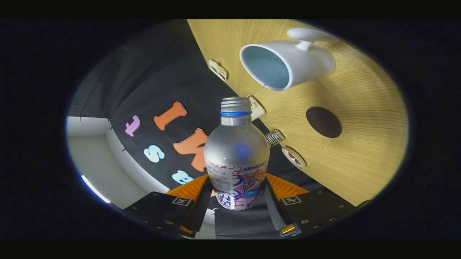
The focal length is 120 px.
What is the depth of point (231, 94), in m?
0.753
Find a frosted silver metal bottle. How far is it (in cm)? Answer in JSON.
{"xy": [236, 145], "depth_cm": 9.2}
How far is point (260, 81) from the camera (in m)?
0.120
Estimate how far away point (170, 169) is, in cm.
86.6
